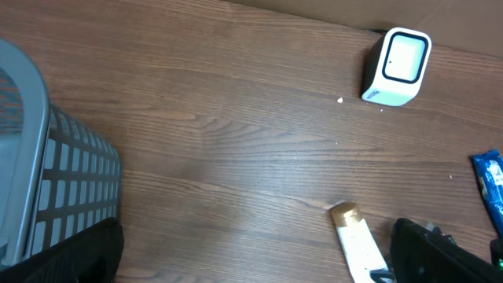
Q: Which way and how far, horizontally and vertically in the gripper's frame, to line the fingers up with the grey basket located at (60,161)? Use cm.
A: left: 18.4 / down: 5.0
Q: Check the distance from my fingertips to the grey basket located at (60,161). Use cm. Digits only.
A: 23.5
